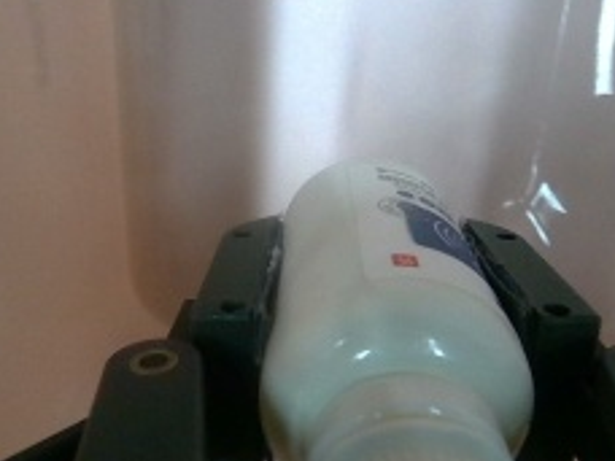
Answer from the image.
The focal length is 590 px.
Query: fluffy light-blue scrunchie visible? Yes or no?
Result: no
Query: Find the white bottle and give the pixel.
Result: (387, 324)
